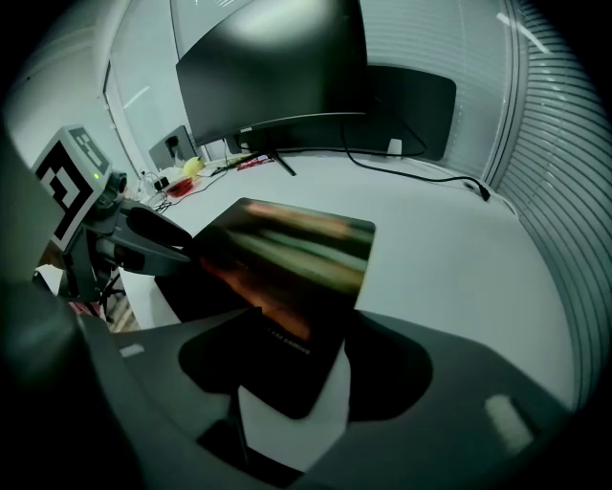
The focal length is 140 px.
Q1. How far would I have to move to get from the spot at pixel [340, 282] to the spot at pixel [437, 265] in a straight line? Give it in m. Roughly is fine. Just the number.
A1. 0.11

Q2. How far would I have to move to get from the spot at pixel [176, 181] to the spot at pixel [231, 161] in a straight line? Give it in m. Roughly is fine. Just the number.
A2. 0.27

Q3. How far would I have to move to get from the spot at pixel [274, 210] to the spot at pixel [396, 232] in a straight line? Give it in m. Roughly is fine. Just the number.
A3. 0.18

Q4. Depth reading at the spot at pixel [274, 210]? Give it in m. Roughly is fine. Just the number.
A4. 0.22

Q5. So how far away from us is the spot at pixel [384, 299] in this picture? Give it in m. Roughly is fine. Just the number.
A5. 0.11

Q6. I need to know which of the spot at pixel [437, 265] and the spot at pixel [396, 232] is farther from the camera.
A6. spot at pixel [396, 232]

Q7. Can you see whether the spot at pixel [340, 282] or the spot at pixel [231, 161] is farther from the camera?
A7. spot at pixel [231, 161]

